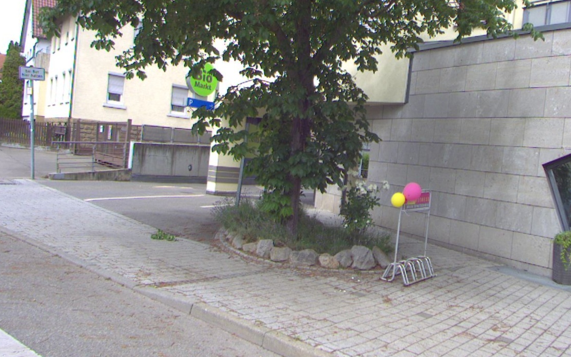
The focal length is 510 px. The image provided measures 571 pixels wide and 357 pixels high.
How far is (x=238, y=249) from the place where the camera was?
8.27 metres

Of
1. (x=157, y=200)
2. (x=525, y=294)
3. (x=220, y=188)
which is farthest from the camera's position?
(x=220, y=188)

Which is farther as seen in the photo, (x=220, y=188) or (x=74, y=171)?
(x=74, y=171)

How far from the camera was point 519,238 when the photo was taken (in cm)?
882

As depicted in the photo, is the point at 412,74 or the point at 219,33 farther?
the point at 412,74

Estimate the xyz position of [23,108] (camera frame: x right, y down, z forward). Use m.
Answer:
(-19.47, -5.06, 41.25)

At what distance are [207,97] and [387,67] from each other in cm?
640

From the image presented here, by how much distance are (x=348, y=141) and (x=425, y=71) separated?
15.1ft

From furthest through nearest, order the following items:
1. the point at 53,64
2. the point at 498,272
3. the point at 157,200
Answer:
the point at 53,64 > the point at 157,200 > the point at 498,272

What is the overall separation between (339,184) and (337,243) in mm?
1235

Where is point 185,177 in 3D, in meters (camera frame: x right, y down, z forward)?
(-3.74, -0.05, 20.15)

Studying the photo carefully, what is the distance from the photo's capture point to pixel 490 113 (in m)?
9.49

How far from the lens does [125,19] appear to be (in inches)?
348

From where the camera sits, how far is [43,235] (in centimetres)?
814

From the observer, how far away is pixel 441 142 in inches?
416

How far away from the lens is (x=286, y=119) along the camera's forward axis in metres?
8.27

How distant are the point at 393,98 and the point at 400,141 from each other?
1005mm

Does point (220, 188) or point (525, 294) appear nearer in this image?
point (525, 294)

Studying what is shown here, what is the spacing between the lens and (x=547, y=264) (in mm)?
8303

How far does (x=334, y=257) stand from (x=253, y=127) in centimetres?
346

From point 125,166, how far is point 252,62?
1028 centimetres

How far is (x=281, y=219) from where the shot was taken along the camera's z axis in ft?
28.0

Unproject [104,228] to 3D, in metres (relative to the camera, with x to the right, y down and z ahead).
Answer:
(-3.08, 0.83, 9.30)
